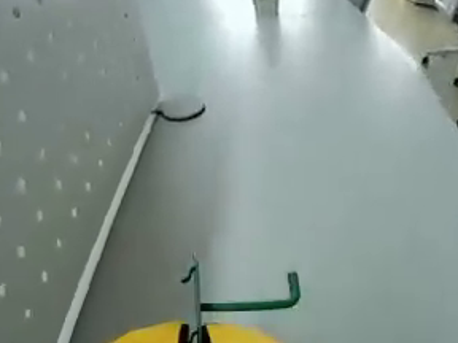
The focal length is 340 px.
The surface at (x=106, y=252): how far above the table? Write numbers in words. zero centimetres
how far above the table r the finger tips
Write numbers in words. eight centimetres
